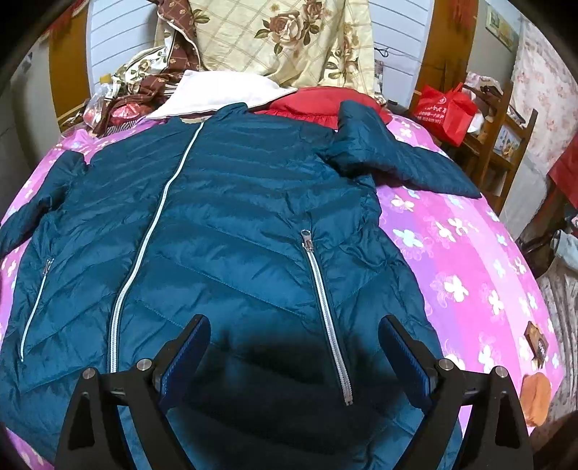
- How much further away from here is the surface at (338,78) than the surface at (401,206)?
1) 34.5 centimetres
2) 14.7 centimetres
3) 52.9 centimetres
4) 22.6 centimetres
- 1)
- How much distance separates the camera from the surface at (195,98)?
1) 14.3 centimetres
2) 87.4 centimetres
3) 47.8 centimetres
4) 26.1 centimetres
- 3)
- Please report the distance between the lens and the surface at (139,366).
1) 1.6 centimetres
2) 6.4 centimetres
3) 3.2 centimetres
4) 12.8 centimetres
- 2)
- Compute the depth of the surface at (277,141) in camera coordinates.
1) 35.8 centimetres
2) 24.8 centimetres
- 1)
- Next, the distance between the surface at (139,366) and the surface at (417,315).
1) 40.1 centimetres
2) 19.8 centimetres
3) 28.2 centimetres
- 2)
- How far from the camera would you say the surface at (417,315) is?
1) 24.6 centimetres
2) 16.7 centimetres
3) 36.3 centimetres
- 2)
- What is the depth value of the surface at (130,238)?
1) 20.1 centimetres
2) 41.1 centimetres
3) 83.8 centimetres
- 1)
